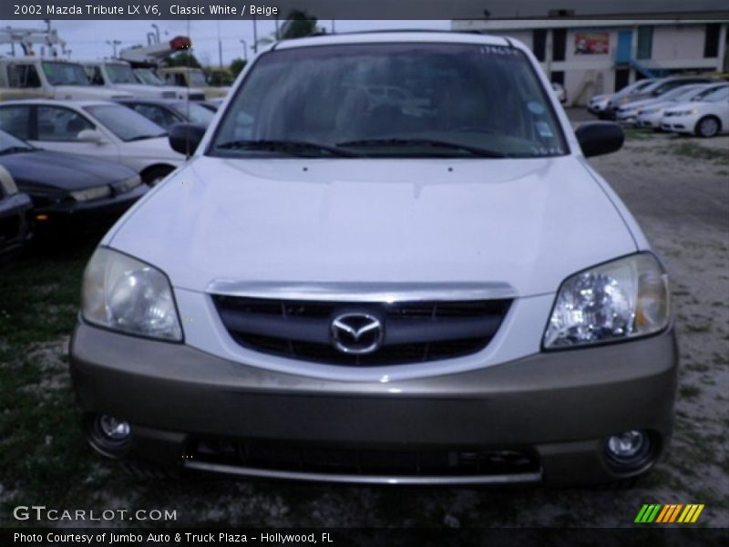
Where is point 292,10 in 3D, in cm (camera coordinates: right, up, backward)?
(-92, 338, -995)

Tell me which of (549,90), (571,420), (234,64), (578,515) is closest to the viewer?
(571,420)

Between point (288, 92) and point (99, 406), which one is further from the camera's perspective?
point (288, 92)

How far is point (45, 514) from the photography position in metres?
2.64

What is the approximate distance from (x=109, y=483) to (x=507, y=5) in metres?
43.6

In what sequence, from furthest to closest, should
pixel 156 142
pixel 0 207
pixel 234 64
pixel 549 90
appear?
pixel 234 64, pixel 156 142, pixel 0 207, pixel 549 90

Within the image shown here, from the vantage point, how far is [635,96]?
93.1 feet

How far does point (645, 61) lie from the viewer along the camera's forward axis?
51938 millimetres

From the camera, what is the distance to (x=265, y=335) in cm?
217

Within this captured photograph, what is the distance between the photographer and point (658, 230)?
7484 millimetres

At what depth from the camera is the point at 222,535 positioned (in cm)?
254

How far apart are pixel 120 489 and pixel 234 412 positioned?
3.04 ft

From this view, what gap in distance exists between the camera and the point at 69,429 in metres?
3.21

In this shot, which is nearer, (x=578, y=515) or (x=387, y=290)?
(x=387, y=290)

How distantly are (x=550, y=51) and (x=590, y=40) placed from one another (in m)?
2.69

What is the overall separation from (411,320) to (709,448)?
1.65m

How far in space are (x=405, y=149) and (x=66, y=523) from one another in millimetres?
1885

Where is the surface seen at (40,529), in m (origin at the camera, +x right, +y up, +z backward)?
(-1.07, -0.85, -2.57)

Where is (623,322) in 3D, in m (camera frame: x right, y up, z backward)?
(0.74, -0.14, -2.22)

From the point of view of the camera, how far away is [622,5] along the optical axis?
155 ft

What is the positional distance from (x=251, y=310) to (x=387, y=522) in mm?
938

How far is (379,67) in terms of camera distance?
359cm

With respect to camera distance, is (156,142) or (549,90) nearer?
(549,90)
